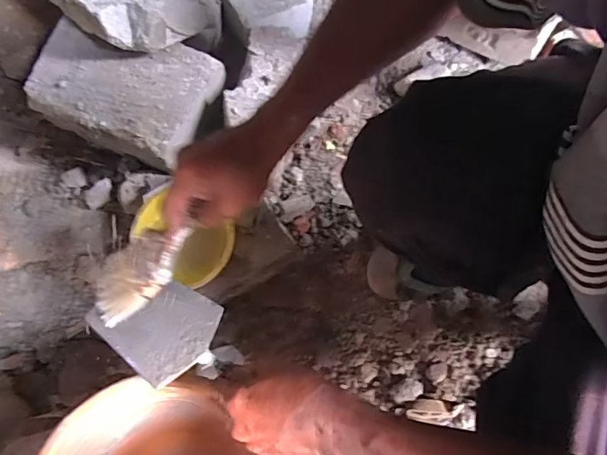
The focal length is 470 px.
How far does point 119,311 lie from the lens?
0.469 metres

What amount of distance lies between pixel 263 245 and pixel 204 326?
0.842 feet

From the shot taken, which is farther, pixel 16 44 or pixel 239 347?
pixel 16 44

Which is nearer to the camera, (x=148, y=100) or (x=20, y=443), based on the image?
(x=20, y=443)

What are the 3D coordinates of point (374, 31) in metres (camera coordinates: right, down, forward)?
(0.056, -0.154, 0.368)

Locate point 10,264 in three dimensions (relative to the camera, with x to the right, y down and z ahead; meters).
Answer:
(-0.472, 0.060, 0.754)

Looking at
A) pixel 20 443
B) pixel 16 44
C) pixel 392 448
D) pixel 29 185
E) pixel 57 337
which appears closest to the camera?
pixel 392 448

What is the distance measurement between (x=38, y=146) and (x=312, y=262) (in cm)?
52.2

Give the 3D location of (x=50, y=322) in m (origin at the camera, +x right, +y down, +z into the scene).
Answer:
(-0.393, 0.148, 0.729)

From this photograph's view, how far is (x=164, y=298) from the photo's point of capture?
0.464m

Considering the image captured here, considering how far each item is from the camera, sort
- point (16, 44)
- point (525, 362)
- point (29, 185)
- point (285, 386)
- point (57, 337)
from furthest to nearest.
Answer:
point (16, 44), point (29, 185), point (57, 337), point (525, 362), point (285, 386)

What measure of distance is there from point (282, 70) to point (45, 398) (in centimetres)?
62.4

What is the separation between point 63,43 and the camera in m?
0.766

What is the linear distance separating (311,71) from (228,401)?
0.281 meters

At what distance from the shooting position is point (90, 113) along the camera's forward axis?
28.88 inches

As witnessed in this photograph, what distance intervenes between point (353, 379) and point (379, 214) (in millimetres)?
423

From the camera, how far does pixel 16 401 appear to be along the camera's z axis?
69.6 centimetres

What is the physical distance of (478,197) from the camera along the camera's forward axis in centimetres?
33.3

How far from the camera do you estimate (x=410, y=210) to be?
34.6 cm

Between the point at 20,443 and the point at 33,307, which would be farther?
the point at 33,307

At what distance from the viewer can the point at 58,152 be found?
81.4 centimetres

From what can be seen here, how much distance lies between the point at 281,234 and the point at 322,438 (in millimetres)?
363

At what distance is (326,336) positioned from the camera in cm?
72.3
